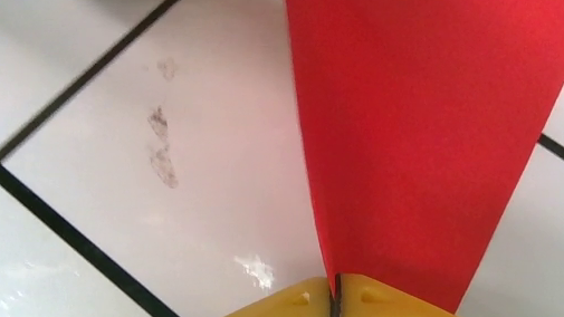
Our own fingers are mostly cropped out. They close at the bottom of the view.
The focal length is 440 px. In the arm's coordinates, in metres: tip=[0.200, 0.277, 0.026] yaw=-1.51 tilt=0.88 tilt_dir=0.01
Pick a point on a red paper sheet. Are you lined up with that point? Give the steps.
Red paper sheet: pixel (440, 34)
Spot straight below the gripper: (331, 307)
Gap right in the picture ≈ 0.034 m
Gap up in the picture ≈ 0.078 m
Picture right, in the arm's axes = (cos(yaw), sin(yaw)) = (cos(-1.51), sin(-1.51)) = (0.061, -0.998)
Picture up, in the arm's axes = (-sin(yaw), cos(yaw)) = (0.998, 0.061)
Move = gap right × picture right + gap up × picture up = 0.034 × (0.061, -0.998) + 0.078 × (0.998, 0.061) = (0.080, -0.029) m
New position = tip + move = (0.200, 0.277) + (0.080, -0.029) = (0.280, 0.248) m
Distance to move = √(0.080² + (-0.029)²) = 0.085 m
Lined up (within 0.02 m)? 0.085 ≥ 0.02, so no
